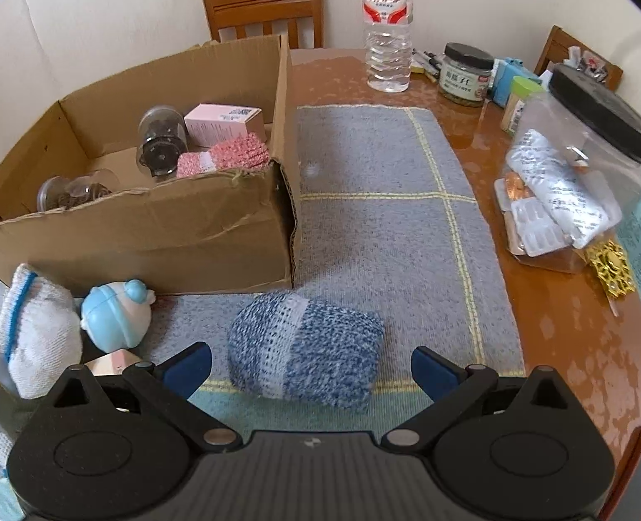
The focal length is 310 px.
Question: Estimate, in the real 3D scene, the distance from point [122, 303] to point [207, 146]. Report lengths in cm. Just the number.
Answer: 19.4

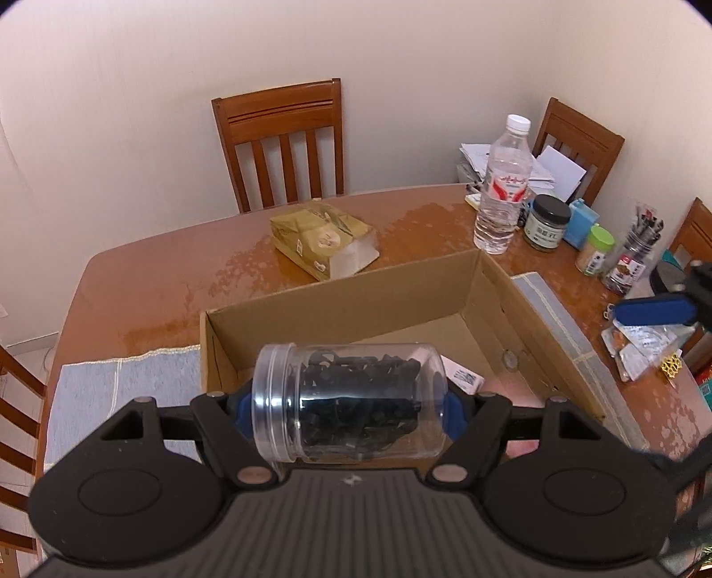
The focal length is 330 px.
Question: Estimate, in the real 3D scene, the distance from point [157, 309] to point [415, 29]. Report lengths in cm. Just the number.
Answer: 103.4

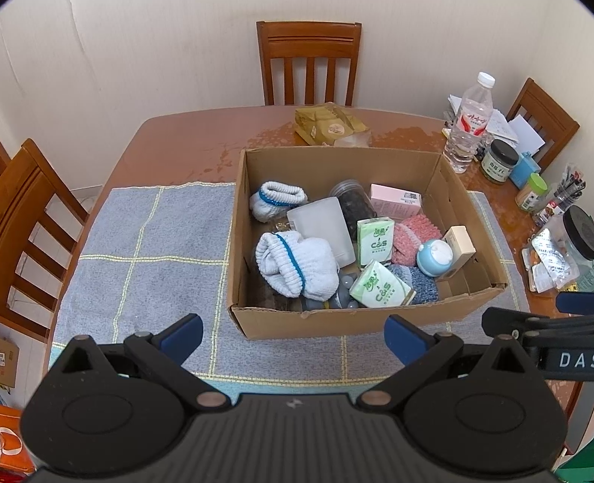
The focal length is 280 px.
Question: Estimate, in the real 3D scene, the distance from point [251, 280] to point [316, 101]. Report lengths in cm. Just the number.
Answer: 95.9

